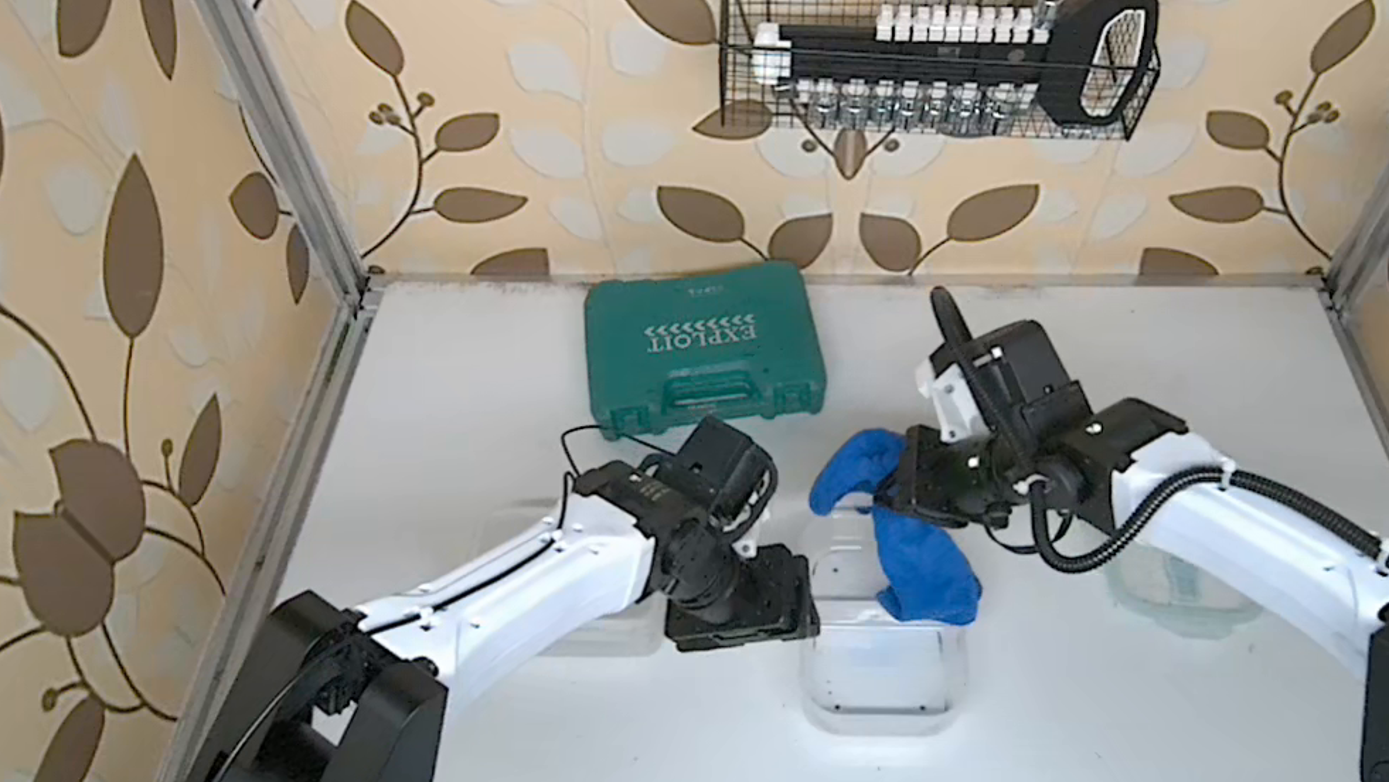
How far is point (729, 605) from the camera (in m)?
0.76
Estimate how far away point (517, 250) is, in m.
1.23
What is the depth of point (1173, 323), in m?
1.19
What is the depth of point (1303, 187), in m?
1.17
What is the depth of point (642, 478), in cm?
66.5
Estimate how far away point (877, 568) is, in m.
0.88
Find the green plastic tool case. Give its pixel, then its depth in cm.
(718, 344), 110.2 cm
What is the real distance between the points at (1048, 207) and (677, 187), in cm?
42.1
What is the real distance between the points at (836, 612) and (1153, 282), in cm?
60.8
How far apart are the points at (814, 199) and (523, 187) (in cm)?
32.6
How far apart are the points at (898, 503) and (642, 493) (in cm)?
22.4
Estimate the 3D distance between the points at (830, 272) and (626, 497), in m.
0.67
